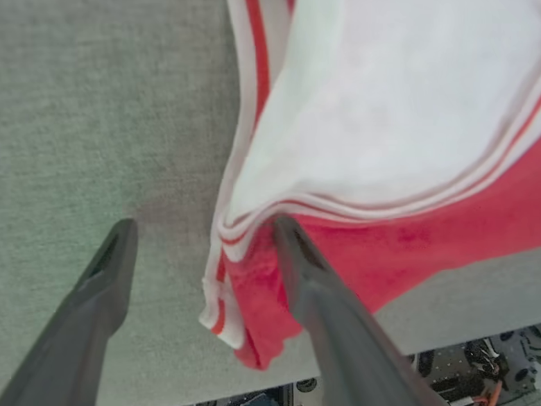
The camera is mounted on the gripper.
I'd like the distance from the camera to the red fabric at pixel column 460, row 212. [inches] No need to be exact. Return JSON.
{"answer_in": 5}
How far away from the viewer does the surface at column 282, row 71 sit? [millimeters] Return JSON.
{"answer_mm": 82}
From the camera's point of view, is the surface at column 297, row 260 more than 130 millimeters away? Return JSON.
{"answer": false}
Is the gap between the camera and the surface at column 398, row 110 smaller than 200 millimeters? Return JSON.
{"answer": true}
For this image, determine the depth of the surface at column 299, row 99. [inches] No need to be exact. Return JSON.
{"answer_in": 3}
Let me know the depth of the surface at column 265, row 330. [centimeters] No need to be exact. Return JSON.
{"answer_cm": 12}
